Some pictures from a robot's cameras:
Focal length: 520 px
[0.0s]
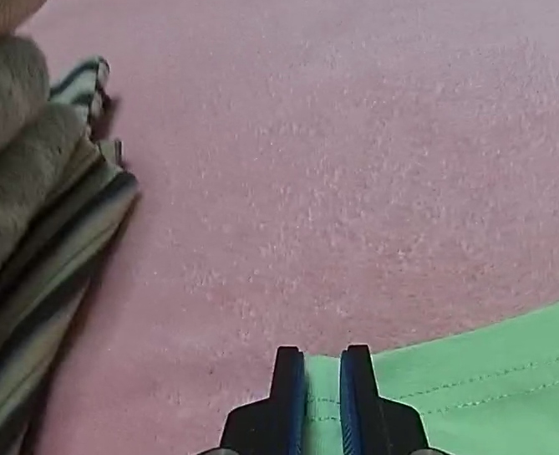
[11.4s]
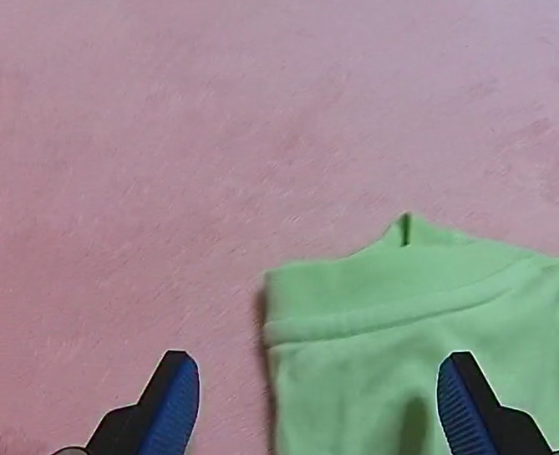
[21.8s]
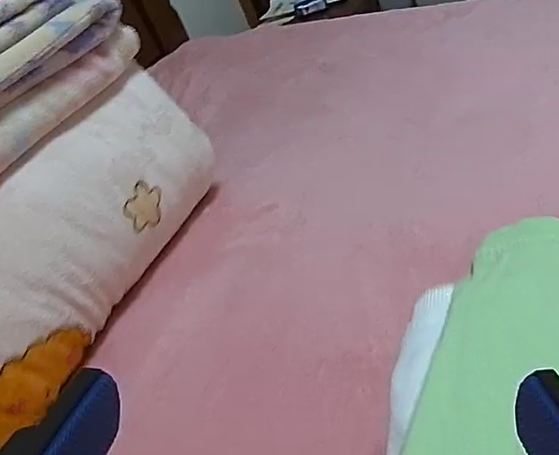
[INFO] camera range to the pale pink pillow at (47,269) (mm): 537
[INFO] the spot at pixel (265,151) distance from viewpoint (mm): 886
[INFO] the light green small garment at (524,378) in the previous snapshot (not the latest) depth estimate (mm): 174
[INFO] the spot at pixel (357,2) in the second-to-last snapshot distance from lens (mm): 321
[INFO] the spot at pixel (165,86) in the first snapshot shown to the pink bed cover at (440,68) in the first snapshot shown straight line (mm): 149
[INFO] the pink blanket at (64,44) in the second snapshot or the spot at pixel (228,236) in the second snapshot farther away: pink blanket at (64,44) in the second snapshot
